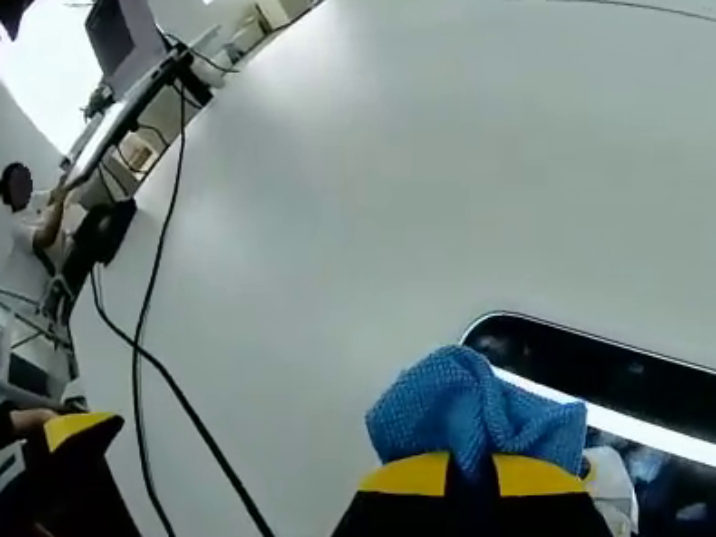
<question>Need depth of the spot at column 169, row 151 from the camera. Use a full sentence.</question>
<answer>Relative to the camera, the spot at column 169, row 151 sits at a depth of 0.544 m.</answer>
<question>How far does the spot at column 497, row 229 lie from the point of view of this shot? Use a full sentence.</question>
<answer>In this image, the depth of the spot at column 497, row 229 is roughly 0.169 m.</answer>
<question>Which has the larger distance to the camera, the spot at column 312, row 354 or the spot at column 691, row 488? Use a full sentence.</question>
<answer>Of the spot at column 312, row 354 and the spot at column 691, row 488, the more distant from the viewpoint is the spot at column 312, row 354.</answer>
